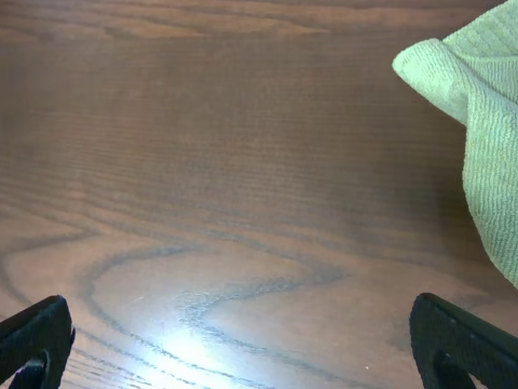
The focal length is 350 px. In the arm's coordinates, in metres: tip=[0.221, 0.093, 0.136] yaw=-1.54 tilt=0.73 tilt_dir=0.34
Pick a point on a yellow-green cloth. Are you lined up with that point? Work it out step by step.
Yellow-green cloth: at (499, 75)
Spot straight below the gripper: (295, 300)
Error right in the image ≈ 0.135 m
Error up in the image ≈ 0.139 m
Image right, in the arm's axes = (cos(yaw), sin(yaw)) = (cos(-1.54), sin(-1.54)) = (0.031, -1.000)
Image up, in the arm's axes = (-sin(yaw), cos(yaw)) = (1.000, 0.031)
Move = error right × image right + error up × image up = 0.135 × (0.031, -1.000) + 0.139 × (1.000, 0.031) = (0.143, -0.131) m
New position = tip + move = (0.221, 0.093) + (0.143, -0.131) = (0.364, -0.038) m
Length of the move = √(0.143² + (-0.131)²) = 0.194 m
Lined up (within 0.02 m)? 0.194 ≥ 0.02, so no
